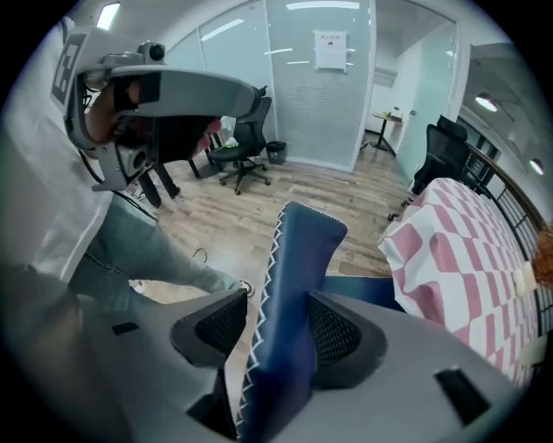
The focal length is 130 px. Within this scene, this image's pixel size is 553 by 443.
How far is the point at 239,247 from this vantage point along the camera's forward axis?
3.466 ft

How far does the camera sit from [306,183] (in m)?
1.573

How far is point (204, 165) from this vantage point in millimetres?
2242

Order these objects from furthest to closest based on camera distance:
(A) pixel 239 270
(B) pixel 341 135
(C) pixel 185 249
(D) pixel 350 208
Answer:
(B) pixel 341 135 > (D) pixel 350 208 > (C) pixel 185 249 > (A) pixel 239 270

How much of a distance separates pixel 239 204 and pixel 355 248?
3.914 ft

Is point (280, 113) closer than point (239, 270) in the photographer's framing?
No

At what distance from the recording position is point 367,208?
122.6 centimetres

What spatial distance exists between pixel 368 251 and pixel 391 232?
801mm

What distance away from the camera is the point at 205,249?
106.2cm

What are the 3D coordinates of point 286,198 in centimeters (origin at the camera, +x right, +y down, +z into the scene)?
(11.2, -24.5, 140.6)

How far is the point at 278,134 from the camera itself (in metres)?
1.744

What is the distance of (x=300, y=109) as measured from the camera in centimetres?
137.2

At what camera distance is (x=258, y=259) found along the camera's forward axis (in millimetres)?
979

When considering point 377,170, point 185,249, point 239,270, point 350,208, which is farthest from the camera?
point 377,170

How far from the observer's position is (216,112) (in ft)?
0.240

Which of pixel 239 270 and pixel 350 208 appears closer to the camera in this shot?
pixel 239 270

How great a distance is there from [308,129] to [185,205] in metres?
1.877

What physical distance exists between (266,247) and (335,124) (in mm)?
1650

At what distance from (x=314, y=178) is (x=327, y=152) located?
46.0cm

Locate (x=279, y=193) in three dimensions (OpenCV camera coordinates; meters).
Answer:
(0.039, -0.315, 1.469)

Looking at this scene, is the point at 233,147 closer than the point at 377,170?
Yes

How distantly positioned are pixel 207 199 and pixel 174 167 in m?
2.078

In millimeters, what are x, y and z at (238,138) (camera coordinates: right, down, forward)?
(-471, -1042, 1476)
